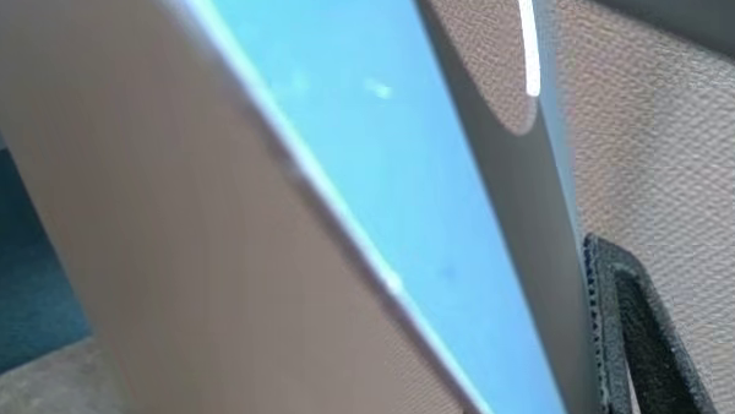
<question>is the spot at pixel (234, 371) closer than 70 cm to the camera
(Y/N)</question>
<answer>Y.</answer>
<question>Tell me the distance between the camera and the spot at pixel (305, 382). (Unit: cm)</question>
<answer>36.4 cm.</answer>
<question>Looking at this photo, would you say the spot at pixel (54, 312) is nearer to the camera than the spot at pixel (328, 381)? (Y/N)</question>
<answer>N.</answer>
<question>In terms of distance from the camera, by what margin does the spot at pixel (17, 211) exceed the spot at pixel (266, 300) in cm?</question>
<answer>139.5 cm.</answer>
